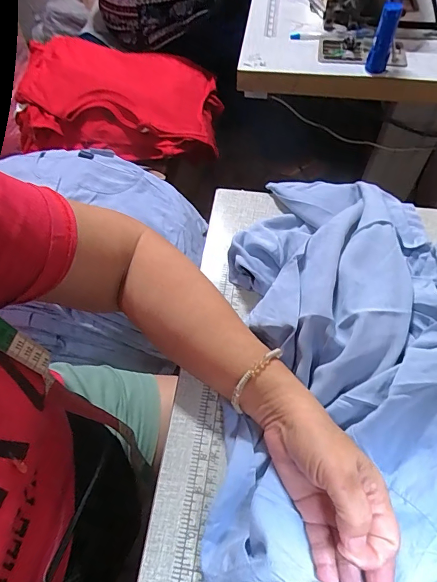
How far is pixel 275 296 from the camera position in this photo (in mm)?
371

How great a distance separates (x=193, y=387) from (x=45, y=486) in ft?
0.477

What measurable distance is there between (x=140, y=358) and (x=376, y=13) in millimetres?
753

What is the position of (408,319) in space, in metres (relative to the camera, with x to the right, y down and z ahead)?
(0.160, 0.024, 0.342)

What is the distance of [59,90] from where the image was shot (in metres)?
0.941

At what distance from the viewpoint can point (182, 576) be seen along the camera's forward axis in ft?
0.971

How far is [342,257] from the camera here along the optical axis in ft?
1.230

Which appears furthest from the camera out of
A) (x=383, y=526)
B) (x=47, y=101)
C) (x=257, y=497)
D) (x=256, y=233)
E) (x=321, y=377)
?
(x=47, y=101)

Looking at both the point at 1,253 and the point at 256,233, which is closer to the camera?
the point at 1,253

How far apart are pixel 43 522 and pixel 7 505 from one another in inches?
2.51

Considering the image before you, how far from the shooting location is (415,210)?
1.623 feet

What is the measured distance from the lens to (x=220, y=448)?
34.4cm

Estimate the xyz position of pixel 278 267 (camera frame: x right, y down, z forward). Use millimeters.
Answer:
(63, -25, 428)

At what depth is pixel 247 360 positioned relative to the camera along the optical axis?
32.2 cm

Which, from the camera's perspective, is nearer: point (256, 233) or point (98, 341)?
point (256, 233)

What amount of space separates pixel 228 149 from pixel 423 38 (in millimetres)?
824

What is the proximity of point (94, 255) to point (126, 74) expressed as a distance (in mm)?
794

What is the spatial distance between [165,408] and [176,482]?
236 millimetres

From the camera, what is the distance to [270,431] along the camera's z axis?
0.315m

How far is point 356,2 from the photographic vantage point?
73.0cm

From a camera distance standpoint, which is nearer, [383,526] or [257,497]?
[383,526]

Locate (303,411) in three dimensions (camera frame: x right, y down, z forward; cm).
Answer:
(6.2, 8.8, 29.6)

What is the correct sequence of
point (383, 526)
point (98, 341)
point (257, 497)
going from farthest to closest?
point (98, 341) > point (257, 497) > point (383, 526)
